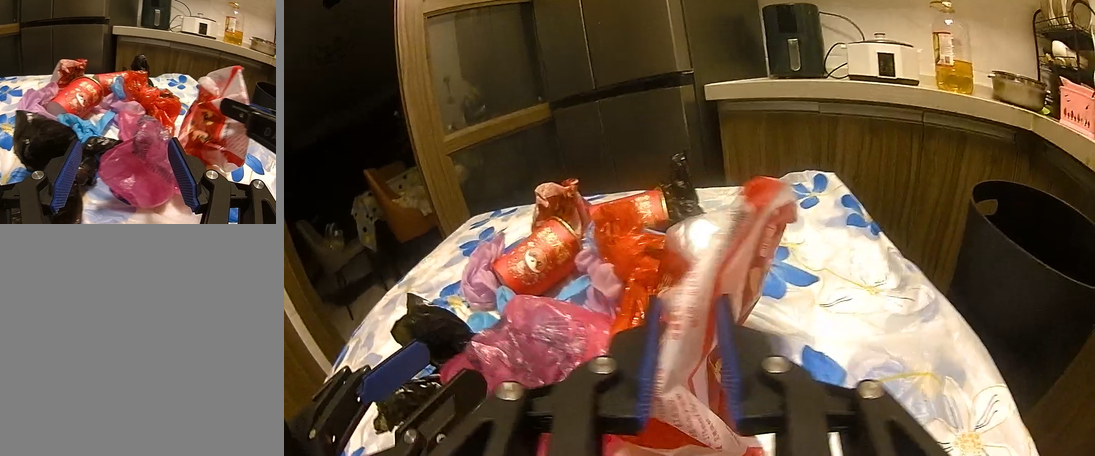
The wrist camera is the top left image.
- How far is the black bag at (43, 140) from where the picture was taken?
A: 6.9 cm
B: 12.9 cm
C: 24.1 cm
- B: 12.9 cm
- Please compute the straight-line distance between the tall fridge at (77, 5) and the point at (190, 221).
A: 100.6 cm
B: 160.8 cm
- A: 100.6 cm
- How far is the point at (29, 93) from where the picture was taken?
A: 58.1 cm
B: 37.3 cm
C: 23.9 cm
- C: 23.9 cm
